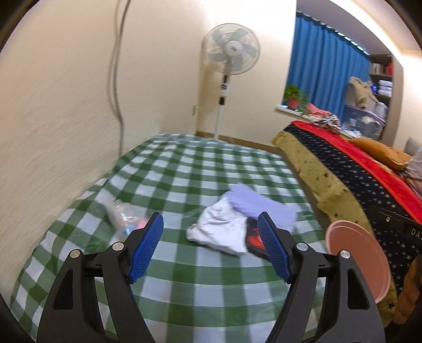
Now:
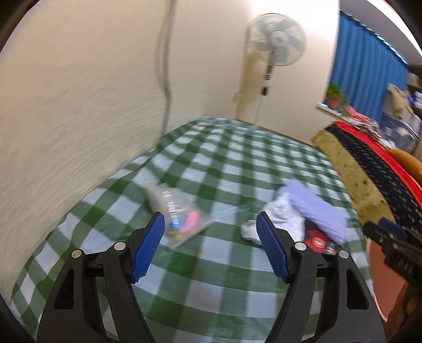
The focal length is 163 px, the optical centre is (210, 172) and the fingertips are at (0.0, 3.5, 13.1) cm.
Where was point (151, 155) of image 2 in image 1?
[109, 176]
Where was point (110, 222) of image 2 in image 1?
[79, 234]
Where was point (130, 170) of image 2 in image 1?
[93, 191]
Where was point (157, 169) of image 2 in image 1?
[114, 188]
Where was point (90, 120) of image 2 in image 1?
[56, 153]
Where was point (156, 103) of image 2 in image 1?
[111, 129]
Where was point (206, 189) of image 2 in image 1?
[156, 201]
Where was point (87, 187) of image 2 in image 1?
[59, 209]
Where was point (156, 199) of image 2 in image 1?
[113, 213]
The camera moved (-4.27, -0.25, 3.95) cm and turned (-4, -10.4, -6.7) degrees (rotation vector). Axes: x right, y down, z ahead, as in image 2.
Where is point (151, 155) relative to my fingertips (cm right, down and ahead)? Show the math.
In image 1: (109, 176)
Lens distortion: too large to triangulate
Estimated depth ≈ 25.6 cm
Right of the camera ≈ -9.8 cm
Down from the camera ≈ -2.9 cm
Offset = (right, down, depth) − fingertips = (-9.8, -2.9, 25.6) − (0.0, 3.5, 13.1) = (-9.8, -6.4, 12.5) cm
Would the fingertips close on that exact spot? no
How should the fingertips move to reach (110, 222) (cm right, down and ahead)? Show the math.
In image 1: (79, 234)
Lens distortion: too large to triangulate
Estimated depth ≈ 14.8 cm
Right of the camera ≈ -11.1 cm
Down from the camera ≈ 5.5 cm
Offset = (right, down, depth) − fingertips = (-11.1, 5.5, 14.8) − (0.0, 3.5, 13.1) = (-11.1, 2.0, 1.7) cm
Would the fingertips close on that exact spot? no
